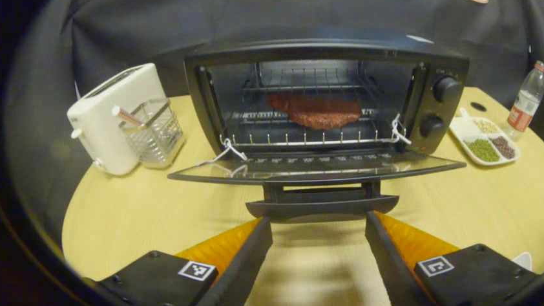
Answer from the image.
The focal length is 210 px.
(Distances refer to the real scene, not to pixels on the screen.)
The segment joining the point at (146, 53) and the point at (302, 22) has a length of fifty centimetres.
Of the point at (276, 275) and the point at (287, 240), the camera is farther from the point at (287, 240).
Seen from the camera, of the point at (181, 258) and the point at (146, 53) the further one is the point at (146, 53).
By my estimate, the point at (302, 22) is forty-four centimetres from the camera.
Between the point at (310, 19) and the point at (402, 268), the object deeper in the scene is the point at (310, 19).
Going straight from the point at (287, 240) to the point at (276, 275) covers five centimetres.
